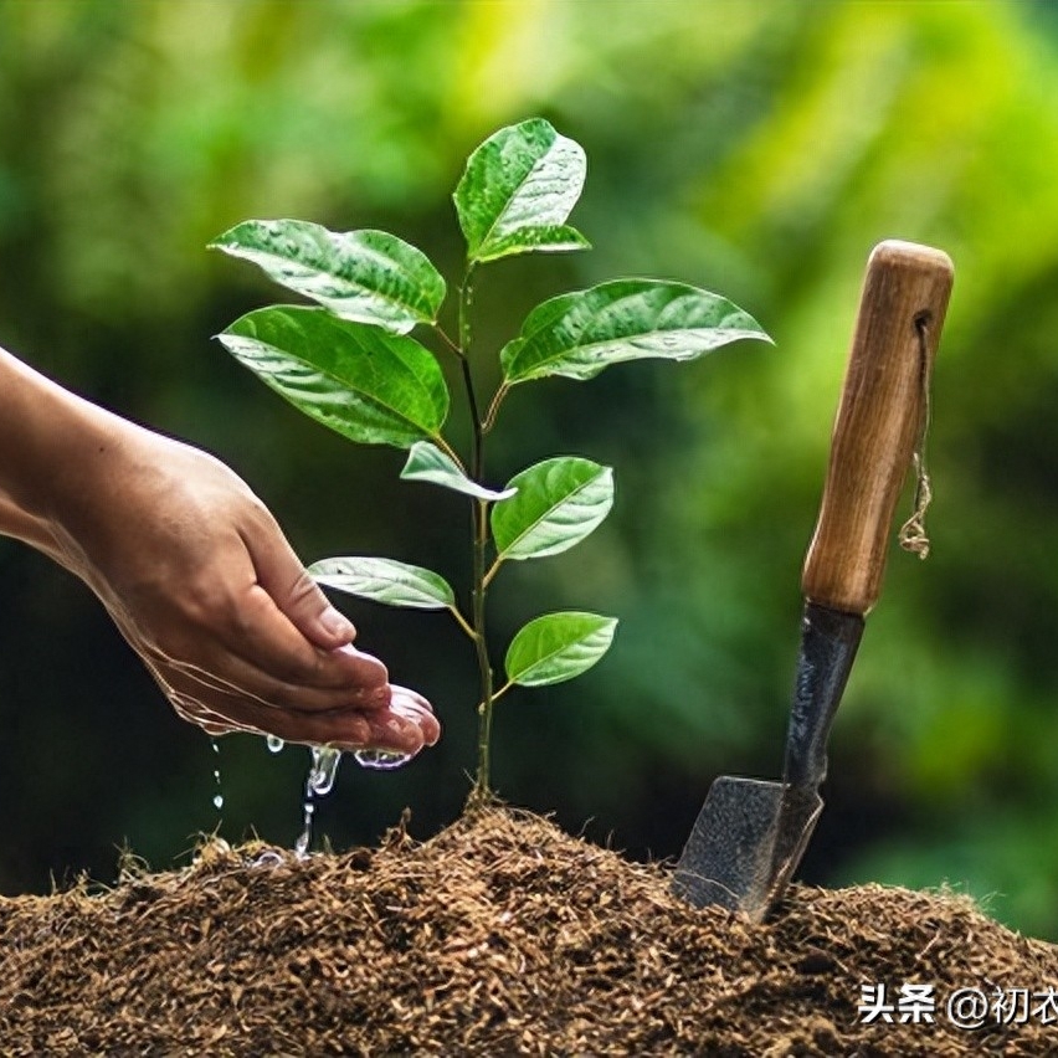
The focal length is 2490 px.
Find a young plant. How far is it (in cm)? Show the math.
Pixel: (411, 385)
Edge pixels: (468, 160), (488, 795)
Size in pixels = sqrt((488 - 468)**2 + (795 - 160)**2) = 635 px
Physical size ~ 22.2 cm
Distance = focal length * physical size / size in pixels = 2490 * 22.2 / 635 = 87.1 cm
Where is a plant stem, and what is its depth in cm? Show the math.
Pixel: (474, 540)
Edge pixels: (470, 263), (484, 802)
Size in pixels = sqrt((484 - 470)**2 + (802 - 263)**2) = 539 px
Physical size ~ 19.2 cm
Distance = focal length * physical size / size in pixels = 2490 * 19.2 / 539 = 88.7 cm
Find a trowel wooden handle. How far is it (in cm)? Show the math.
Pixel: (878, 421)
Edge pixels: (835, 609), (917, 246)
Size in pixels = sqrt((917 - 835)**2 + (609 - 246)**2) = 372 px
Physical size ~ 12.6 cm
Distance = focal length * physical size / size in pixels = 2490 * 12.6 / 372 = 84.3 cm
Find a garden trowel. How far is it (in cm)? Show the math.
Pixel: (835, 580)
Edge pixels: (739, 909), (929, 251)
Size in pixels = sqrt((929 - 739)**2 + (909 - 251)**2) = 685 px
Physical size ~ 23.3 cm
Distance = focal length * physical size / size in pixels = 2490 * 23.3 / 685 = 84.7 cm
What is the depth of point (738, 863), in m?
0.85
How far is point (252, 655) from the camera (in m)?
0.84
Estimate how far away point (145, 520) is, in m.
0.83
